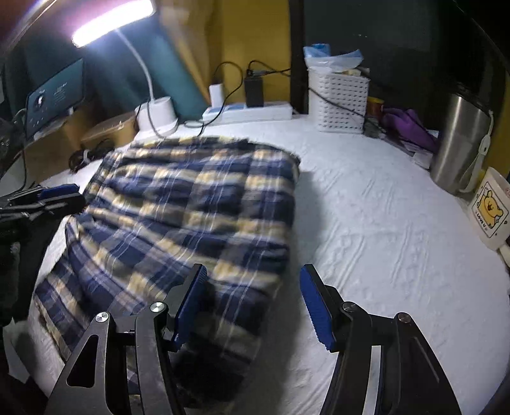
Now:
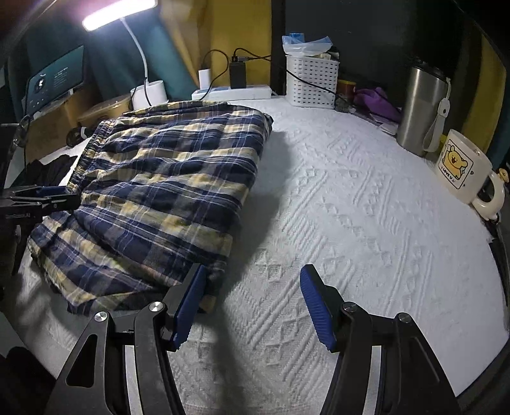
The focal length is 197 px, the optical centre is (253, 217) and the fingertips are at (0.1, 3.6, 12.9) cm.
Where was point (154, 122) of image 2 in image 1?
[163, 159]
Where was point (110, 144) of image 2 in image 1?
[114, 182]
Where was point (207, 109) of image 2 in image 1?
[225, 147]
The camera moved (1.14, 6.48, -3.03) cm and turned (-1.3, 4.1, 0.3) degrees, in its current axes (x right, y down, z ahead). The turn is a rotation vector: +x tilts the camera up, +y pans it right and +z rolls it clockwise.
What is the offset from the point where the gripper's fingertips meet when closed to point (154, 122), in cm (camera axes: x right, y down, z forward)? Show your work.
In image 1: (163, 159)
Lens distortion: too large to triangulate
Depth ≈ 21.3 cm
Right of the camera ≈ -13.0 cm
Down from the camera ≈ -12.4 cm
Offset = (right, down, depth) - fingertips = (-13.0, -12.4, 21.3) - (0.1, 3.6, 12.9) = (-13.1, -16.0, 8.4) cm
Between the fingers? no
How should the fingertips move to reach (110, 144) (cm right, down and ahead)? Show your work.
In image 1: (114, 182)
Lens distortion: too large to triangulate
Depth ≈ 19.0 cm
Right of the camera ≈ -18.4 cm
Down from the camera ≈ -9.4 cm
Offset = (right, down, depth) - fingertips = (-18.4, -9.4, 19.0) - (0.1, 3.6, 12.9) = (-18.5, -13.0, 6.1) cm
Between the fingers? no
